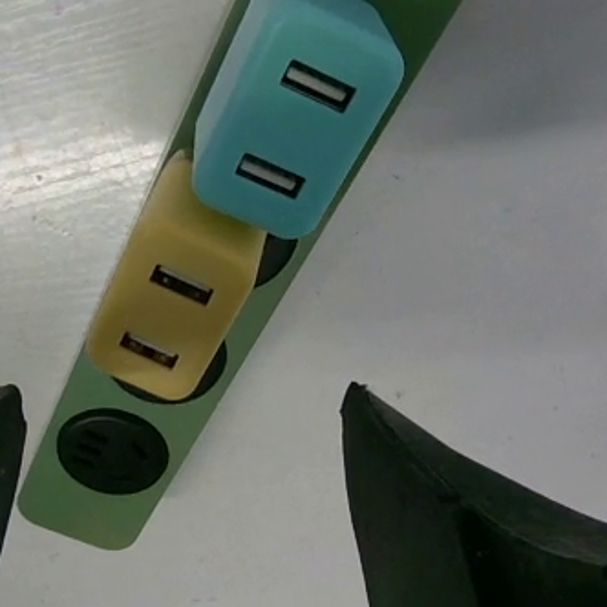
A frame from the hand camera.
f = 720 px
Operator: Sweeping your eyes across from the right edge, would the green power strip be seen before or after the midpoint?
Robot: After.
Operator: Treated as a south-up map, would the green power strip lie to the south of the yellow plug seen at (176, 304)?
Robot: No.
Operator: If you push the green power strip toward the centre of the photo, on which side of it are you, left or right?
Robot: Left.
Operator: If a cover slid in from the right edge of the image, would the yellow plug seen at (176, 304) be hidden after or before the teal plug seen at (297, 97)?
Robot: After.
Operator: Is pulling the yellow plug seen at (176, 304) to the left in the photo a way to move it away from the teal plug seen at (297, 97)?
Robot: Yes.
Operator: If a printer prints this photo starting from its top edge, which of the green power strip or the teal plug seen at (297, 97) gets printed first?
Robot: The teal plug.
